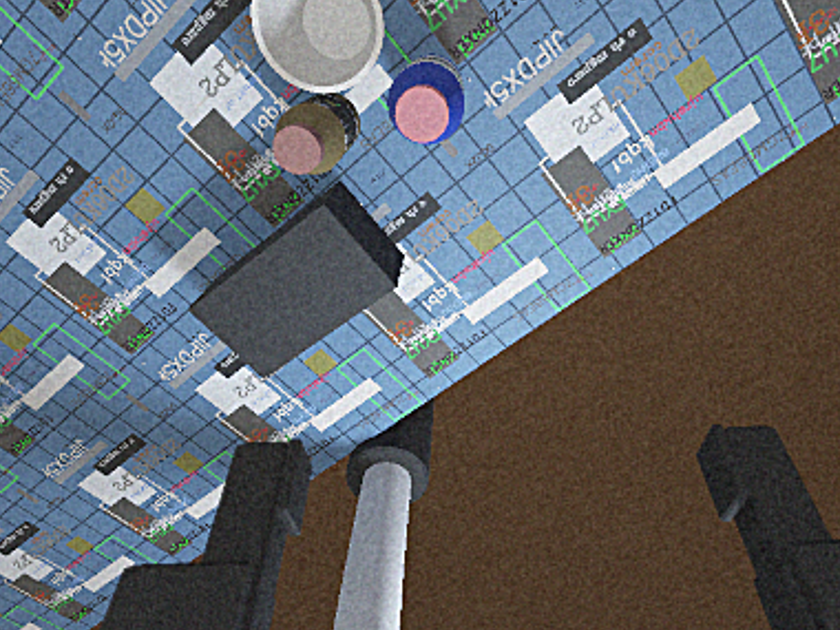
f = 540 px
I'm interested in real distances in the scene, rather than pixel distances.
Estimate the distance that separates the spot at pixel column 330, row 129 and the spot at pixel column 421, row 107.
8.6 centimetres

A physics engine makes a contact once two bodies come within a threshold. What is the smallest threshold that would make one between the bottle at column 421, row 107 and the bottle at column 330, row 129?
3.8 centimetres

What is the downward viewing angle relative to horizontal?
61°

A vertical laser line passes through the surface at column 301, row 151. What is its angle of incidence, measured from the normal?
0°

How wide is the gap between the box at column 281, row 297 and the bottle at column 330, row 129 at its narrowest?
2.3 centimetres

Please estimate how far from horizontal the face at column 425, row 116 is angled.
0°

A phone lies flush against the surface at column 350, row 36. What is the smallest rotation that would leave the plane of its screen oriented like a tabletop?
0°

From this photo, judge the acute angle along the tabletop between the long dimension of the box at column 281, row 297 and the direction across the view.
39°

